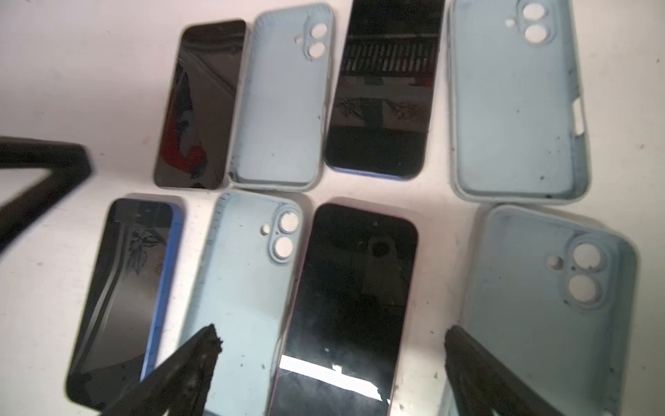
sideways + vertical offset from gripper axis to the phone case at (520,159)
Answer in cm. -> Right: 12.7 centimeters; up: 4.3 centimeters.
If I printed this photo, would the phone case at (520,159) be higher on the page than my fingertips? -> Yes.
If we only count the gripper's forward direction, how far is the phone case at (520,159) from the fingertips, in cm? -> 8.7 centimeters.
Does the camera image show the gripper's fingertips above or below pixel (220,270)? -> Below.
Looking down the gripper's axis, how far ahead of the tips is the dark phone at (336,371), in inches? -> 0.9 inches.
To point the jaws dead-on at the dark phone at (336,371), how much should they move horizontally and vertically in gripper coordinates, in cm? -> Right: 0.4 centimeters; down: 6.3 centimeters.
